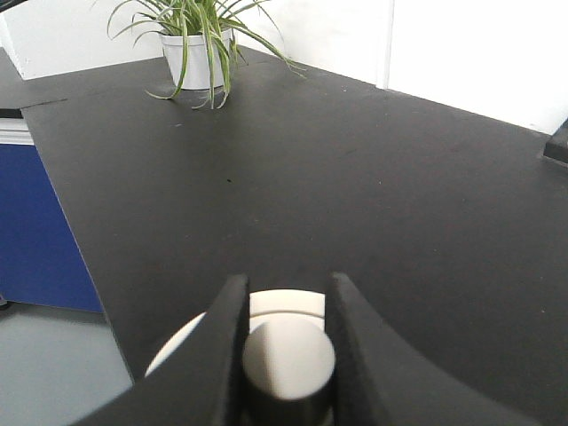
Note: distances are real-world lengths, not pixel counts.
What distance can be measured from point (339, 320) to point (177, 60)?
40.43 inches

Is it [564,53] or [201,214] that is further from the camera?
[564,53]

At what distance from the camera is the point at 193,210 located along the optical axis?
1.972ft

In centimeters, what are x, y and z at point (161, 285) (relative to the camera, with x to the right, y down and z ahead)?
(-12.9, 9.3, 46.7)

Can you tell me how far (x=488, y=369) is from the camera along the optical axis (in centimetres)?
36.3

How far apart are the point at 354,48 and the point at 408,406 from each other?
3.672 feet

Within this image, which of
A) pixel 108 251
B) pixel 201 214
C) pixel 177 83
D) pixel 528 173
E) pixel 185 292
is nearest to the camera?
pixel 185 292

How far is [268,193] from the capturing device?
0.64 metres

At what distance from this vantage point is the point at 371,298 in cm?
44.0

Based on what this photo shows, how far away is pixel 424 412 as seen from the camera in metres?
0.06

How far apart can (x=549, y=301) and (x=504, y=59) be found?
1.677 feet

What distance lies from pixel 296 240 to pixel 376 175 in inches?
8.48

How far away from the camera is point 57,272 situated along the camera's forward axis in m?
1.39

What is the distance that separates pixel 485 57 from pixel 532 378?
24.97 inches

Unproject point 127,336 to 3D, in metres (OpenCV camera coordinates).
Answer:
(-0.144, 0.128, 0.406)

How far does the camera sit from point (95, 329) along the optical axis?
57.41 inches

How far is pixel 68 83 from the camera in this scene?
3.923 ft

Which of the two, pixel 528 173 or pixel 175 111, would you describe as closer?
pixel 528 173

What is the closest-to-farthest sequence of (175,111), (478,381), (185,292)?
(478,381) → (185,292) → (175,111)

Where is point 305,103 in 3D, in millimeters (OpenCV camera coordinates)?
(51, -219, 1006)

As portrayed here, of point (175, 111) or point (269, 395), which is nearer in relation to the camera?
point (269, 395)

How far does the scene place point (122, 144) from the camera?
813 millimetres

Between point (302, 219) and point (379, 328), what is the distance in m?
0.48
